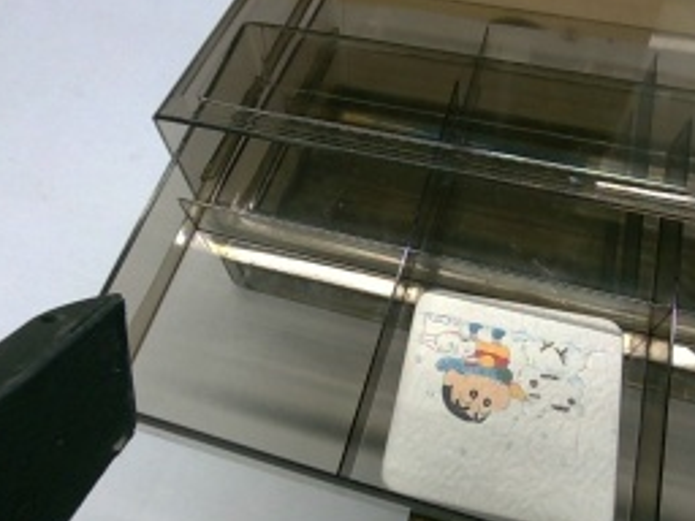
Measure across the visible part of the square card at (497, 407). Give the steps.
Physical span ≈ 5.7 cm
Endpoints: (400, 388), (618, 431)
Span in the image = √((618 − 400)² + (431 − 388)²) = 222 px
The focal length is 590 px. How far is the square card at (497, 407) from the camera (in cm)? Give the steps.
Distance from the camera = focal length × physical span ÷ span in the image = 590 × 5.7 ÷ 222 = 15.1 cm
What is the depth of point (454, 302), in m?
0.17
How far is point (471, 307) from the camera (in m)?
0.17
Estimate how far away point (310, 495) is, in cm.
21.7
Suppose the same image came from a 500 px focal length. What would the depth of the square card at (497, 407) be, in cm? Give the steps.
Distance from the camera = focal length × physical span ÷ span in the image = 500 × 5.7 ÷ 222 = 12.8 cm
